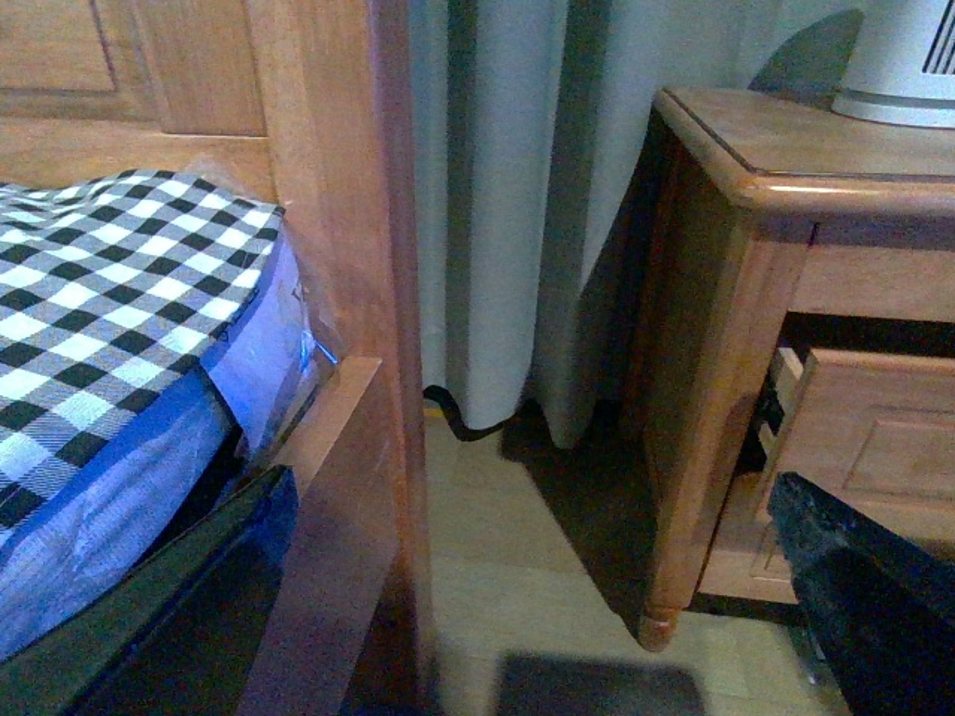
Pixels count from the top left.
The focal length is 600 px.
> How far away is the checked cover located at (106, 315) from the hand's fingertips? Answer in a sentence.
The distance from the fingertips to the checked cover located at (106, 315) is 178 millimetres.
